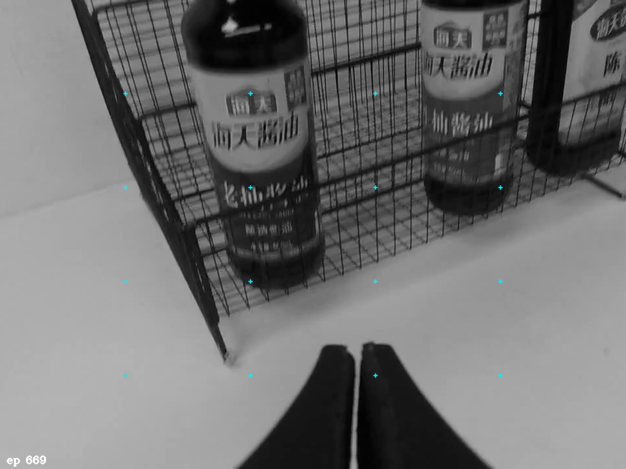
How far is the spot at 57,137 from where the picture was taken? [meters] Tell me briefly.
The spot at 57,137 sits about 0.552 m away.

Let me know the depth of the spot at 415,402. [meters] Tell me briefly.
Its depth is about 0.090 m.

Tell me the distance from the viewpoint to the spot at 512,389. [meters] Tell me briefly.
Roughly 0.346 m.

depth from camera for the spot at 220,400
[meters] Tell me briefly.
About 0.360 m from the camera.

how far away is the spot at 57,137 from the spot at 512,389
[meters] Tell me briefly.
It's about 0.445 m.

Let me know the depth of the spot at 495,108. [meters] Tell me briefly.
0.372 m or so.

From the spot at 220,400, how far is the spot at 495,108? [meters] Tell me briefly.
Approximately 0.251 m.

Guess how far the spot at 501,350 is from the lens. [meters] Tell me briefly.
That's 0.370 m.

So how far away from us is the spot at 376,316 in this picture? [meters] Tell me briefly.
That's 0.403 m.

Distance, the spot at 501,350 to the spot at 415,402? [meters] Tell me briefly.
Straight line: 0.303 m.

